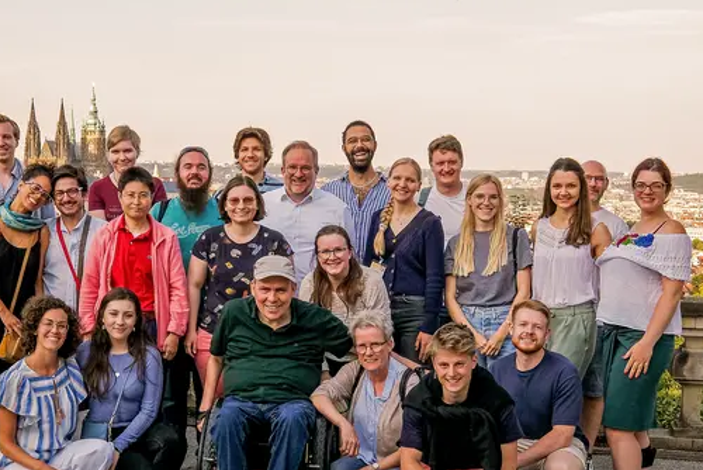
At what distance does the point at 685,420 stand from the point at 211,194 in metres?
3.35

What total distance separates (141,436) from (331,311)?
117 cm

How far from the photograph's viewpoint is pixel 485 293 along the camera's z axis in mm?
5299

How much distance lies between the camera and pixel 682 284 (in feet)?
16.1

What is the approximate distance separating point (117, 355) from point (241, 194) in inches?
41.8

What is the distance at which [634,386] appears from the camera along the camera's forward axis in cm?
492

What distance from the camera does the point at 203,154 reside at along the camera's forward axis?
5.70 meters

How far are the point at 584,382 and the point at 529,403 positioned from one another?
590 millimetres

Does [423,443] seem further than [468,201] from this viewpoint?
No

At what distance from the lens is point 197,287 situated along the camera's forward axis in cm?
528

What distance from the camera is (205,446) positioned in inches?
177

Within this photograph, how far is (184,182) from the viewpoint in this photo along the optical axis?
5.64 metres

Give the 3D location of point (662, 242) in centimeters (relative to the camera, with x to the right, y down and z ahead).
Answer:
(150, 4, 493)

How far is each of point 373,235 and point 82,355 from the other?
5.96ft

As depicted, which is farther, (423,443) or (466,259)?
(466,259)

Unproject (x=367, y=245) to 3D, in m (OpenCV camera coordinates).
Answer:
(0.09, 0.06, 5.75)

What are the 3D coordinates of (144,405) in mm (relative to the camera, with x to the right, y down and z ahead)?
(-1067, 879, 4917)

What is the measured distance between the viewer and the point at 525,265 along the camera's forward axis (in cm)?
529

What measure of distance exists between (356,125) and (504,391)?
220cm

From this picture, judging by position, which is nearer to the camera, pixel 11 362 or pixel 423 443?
pixel 423 443

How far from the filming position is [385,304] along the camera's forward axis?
513cm
